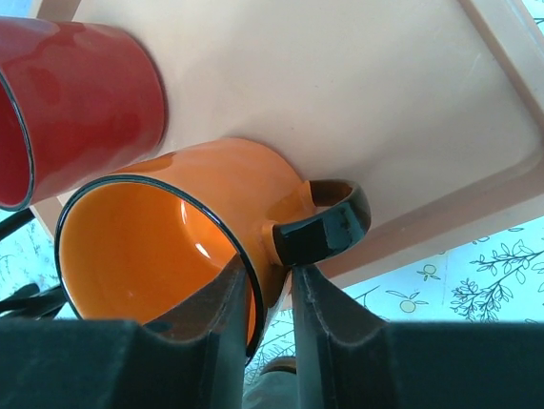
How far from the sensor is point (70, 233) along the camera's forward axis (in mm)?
155

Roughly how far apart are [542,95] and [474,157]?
3.8 cm

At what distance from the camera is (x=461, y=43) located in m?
0.137

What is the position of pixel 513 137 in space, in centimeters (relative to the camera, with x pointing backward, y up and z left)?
(-13.8, 2.5, -9.0)

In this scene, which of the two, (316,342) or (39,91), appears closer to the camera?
(316,342)

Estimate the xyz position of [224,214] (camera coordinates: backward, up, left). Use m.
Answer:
(-0.120, -0.003, 0.015)

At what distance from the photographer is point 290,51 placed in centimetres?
17.3

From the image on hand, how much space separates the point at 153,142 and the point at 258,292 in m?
0.142

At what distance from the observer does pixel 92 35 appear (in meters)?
0.192

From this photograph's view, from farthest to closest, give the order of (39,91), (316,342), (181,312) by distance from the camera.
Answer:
1. (39,91)
2. (181,312)
3. (316,342)

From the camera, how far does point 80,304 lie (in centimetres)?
16.2

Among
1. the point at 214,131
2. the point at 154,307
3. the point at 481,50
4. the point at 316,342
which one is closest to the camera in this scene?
the point at 316,342

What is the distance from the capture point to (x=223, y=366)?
0.232 feet

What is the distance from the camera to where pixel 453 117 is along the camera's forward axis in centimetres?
14.7

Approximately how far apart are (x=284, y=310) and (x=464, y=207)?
0.144 metres

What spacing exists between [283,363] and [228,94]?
0.189 metres

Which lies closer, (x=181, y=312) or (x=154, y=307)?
(x=181, y=312)

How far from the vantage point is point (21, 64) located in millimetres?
154

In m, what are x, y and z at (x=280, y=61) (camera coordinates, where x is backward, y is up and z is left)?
(-0.177, 0.067, -0.004)

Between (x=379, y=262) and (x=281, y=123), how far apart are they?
0.082m

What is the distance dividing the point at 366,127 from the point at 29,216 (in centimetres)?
30.5

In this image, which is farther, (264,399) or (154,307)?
(264,399)

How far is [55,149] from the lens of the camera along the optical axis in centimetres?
16.6
